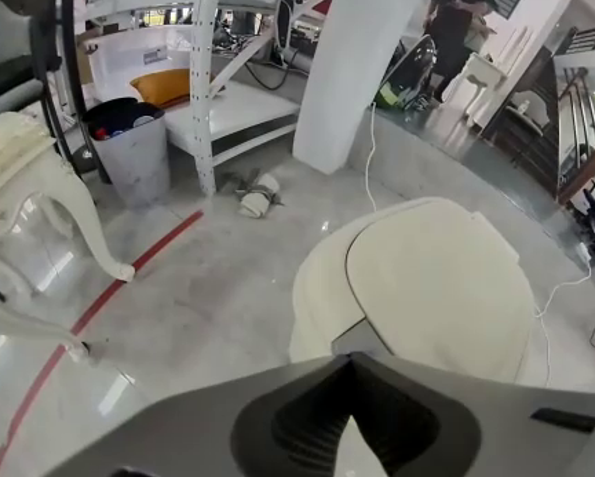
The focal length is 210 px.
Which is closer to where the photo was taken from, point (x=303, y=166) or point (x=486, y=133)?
It looks like point (x=303, y=166) is nearer.
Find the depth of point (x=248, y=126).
It's about 27 inches away.
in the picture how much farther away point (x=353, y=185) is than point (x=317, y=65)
Depth difference is 10 inches.
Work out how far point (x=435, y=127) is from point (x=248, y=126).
About 38 inches.
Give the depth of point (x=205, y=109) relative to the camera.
Looks like 19 inches.
